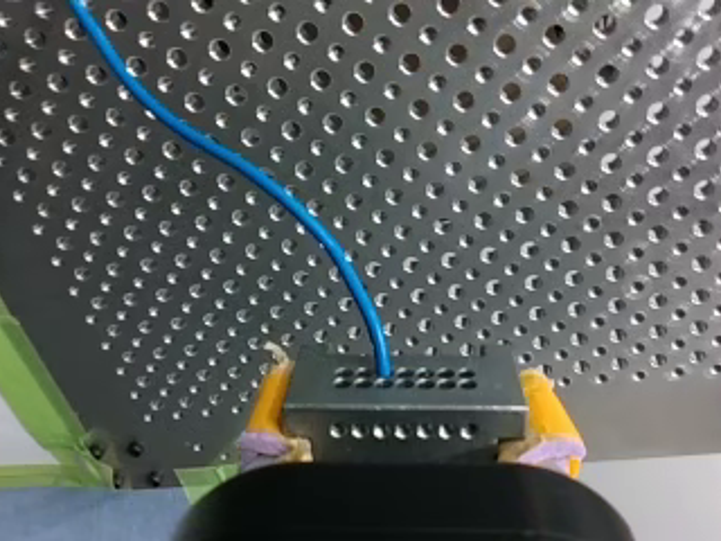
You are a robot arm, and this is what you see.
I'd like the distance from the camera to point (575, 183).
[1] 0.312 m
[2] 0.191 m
[1]

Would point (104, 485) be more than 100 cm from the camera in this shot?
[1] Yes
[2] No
[2]

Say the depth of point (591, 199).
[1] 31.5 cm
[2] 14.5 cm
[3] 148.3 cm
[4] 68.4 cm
[1]

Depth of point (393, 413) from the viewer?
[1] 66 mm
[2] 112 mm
[2]

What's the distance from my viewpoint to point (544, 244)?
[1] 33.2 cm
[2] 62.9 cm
[1]

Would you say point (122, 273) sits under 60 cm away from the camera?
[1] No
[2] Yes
[2]

